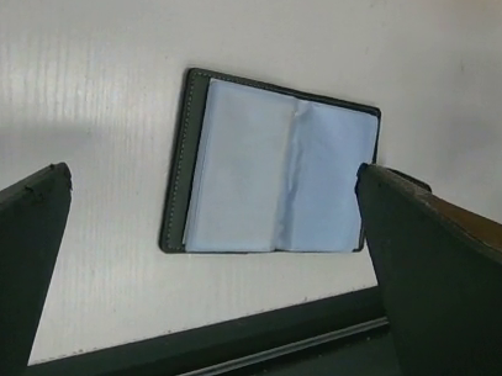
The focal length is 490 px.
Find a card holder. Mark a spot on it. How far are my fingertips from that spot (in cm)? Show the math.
Where the fingertips would meet: pixel (211, 174), depth ≈ 14.9 cm
Card holder: pixel (268, 154), depth ≈ 28.9 cm
Ahead = object depth - fingertip depth = 28.9 - 14.9 = 14.0 cm
Right of the fingertips ≈ 3.2 cm
Down from the fingertips ≈ 0.4 cm
Straight-line distance = sqrt(ahead^2 + right^2 + down^2) = sqrt(14.0^2 + 3.2^2 + 0.4^2) = 14.4 cm
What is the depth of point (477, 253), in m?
0.080
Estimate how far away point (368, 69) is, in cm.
34.0
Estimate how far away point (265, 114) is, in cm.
28.6
